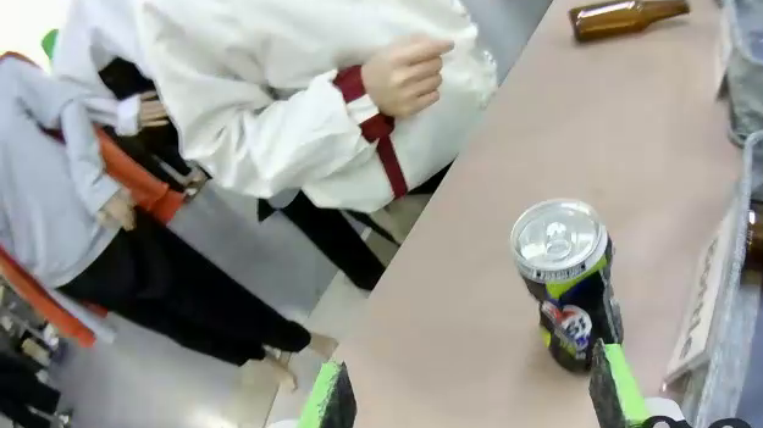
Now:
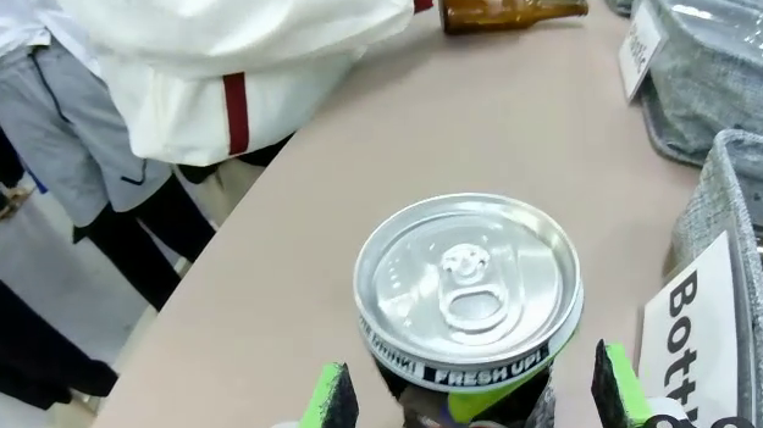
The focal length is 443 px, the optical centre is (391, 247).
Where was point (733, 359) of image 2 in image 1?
[719, 287]
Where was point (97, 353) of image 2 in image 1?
[290, 314]
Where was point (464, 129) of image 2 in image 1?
[591, 130]
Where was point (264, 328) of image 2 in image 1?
[460, 273]
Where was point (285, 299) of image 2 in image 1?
[473, 254]
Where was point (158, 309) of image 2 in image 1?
[346, 274]
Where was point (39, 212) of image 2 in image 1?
[217, 197]
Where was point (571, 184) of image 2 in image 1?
[663, 171]
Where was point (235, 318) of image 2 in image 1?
[441, 268]
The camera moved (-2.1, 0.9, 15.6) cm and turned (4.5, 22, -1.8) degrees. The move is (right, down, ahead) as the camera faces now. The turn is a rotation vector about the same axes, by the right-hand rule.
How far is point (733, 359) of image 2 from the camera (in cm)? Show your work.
Same point in image 1: (719, 287)
Lens distortion: too large to triangulate
Depth ≈ 12.6 cm
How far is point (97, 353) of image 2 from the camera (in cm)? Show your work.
Same point in image 1: (290, 314)
Lens distortion: too large to triangulate
Depth ≈ 132.7 cm
